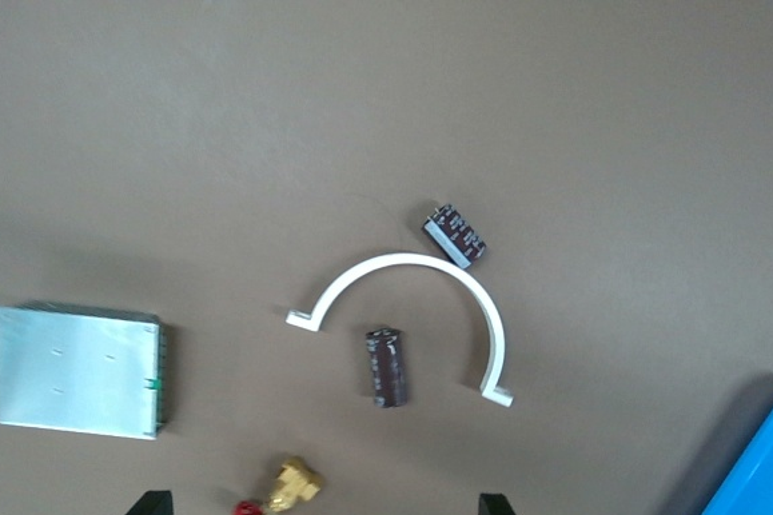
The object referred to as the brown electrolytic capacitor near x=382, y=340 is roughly 7 centimetres long.
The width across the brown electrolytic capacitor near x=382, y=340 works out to 3 centimetres.
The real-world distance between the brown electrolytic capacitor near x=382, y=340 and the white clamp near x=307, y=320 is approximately 6 centimetres.
